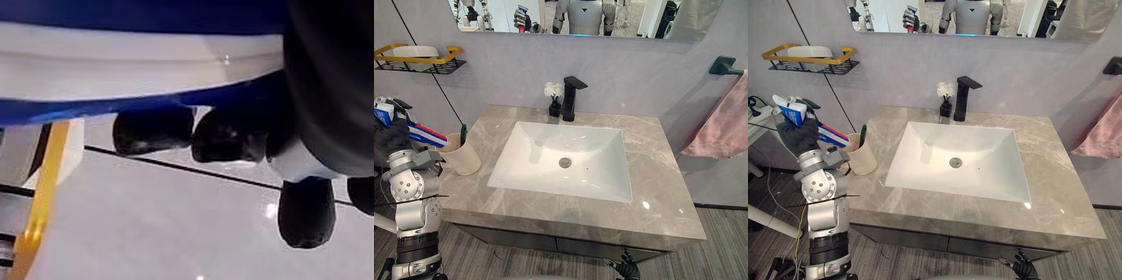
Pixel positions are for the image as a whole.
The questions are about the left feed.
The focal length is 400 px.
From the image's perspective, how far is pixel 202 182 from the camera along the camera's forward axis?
584mm

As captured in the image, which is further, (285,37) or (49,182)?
(49,182)

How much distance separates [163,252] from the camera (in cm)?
49.9

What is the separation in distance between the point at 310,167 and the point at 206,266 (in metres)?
0.43

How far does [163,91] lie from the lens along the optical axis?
3.62 inches

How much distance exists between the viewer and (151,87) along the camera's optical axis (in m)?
0.09

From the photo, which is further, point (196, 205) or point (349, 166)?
point (196, 205)

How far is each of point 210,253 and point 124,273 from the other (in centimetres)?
10.9

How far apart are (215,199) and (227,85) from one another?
1.605 feet

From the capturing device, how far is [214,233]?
0.54 meters

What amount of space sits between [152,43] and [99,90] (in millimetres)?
14

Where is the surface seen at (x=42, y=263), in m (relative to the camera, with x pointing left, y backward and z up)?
(0.137, -0.444, -0.122)

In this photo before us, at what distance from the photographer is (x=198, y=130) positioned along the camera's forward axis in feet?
0.42

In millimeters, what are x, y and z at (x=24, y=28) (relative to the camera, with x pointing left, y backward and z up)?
(25, -74, 18)

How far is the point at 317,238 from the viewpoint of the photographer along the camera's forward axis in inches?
4.93

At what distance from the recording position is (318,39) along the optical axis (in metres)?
0.07

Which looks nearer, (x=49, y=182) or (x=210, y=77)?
(x=210, y=77)
